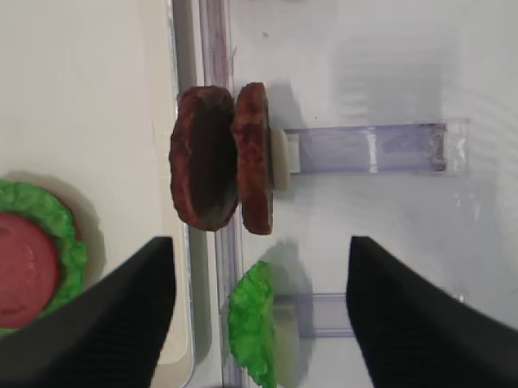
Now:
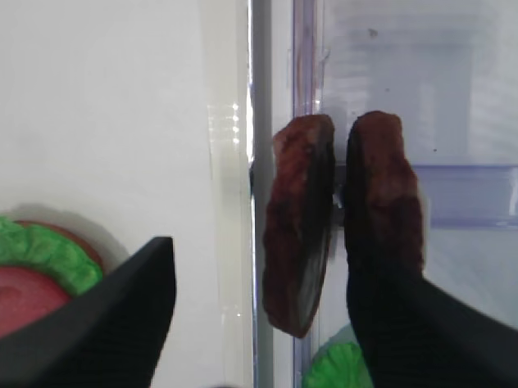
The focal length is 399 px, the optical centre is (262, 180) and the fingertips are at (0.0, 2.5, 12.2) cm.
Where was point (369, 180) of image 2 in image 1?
[234, 118]
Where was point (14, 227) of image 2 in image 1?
[4, 182]
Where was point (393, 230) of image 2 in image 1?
[244, 143]
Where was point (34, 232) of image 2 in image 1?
[20, 187]
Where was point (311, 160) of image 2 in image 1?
[198, 106]
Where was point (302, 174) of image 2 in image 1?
[190, 114]
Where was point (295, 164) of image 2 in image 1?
[186, 108]
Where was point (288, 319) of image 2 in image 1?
[187, 210]
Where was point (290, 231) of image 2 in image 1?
[184, 149]
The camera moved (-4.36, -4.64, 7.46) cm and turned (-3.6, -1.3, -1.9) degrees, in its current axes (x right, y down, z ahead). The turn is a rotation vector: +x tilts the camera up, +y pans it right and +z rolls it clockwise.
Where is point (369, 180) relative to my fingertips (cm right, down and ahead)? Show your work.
Same point in image 1: (234, 118)
Lens distortion: small
Without the rotation = (234, 118) rotated by (3.6, 1.3, 1.9) degrees = (245, 91)
Shift in x = 245 - 369 = -124 px
Pixels from centre = 245 - 262 = -17 px
Depth = (focal length * move right - pixels from centre * move ahead) / shift = (399 * (-4.36) - (-17) * 7.46) / (-124) = (-1739.64 - (-126.82)) / (-124) = -1612.82 / (-124) = 13.0 cm
Right of the camera = (x - centre x) * depth / focal length = (369 - 262) * 13.0 / 399 = 3.5 cm
Down from the camera = (y - centre y) * depth / focal length = (180 - 180) * 13.0 / 399 = 0.0 cm
Offset = (right, down, depth) - fingertips = (3.5, 0.0, 13.0) - (0.0, 2.5, 12.2) = (3.5, -2.5, 0.8) cm
Would closing now pinch that exact spot? no
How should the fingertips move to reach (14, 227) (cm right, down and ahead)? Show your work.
Same point in image 1: (4, 182)
Lens distortion: small
Without the rotation = (4, 182) rotated by (3.6, 1.3, 1.9) degrees = (17, 149)
Shift in y = 149 - 227 = -78 px
Pixels from centre = 149 - 180 = -31 px
Depth = (focal length * move down - pixels from centre * move ahead) / shift = (399 * (-4.64) - (-31) * 7.46) / (-78) = (-1851.36 - (-231.26)) / (-78) = -1620.1 / (-78) = 20.8 cm
Right of the camera = (x - centre x) * depth / focal length = (14 - 262) * 20.8 / 399 = -12.9 cm
Down from the camera = (y - centre y) * depth / focal length = (227 - 180) * 20.8 / 399 = 2.5 cm
Offset = (right, down, depth) - fingertips = (-12.9, 2.5, 20.8) - (0.0, 2.5, 12.2) = (-12.9, 0.0, 8.6) cm
Would closing now pinch that exact spot? no
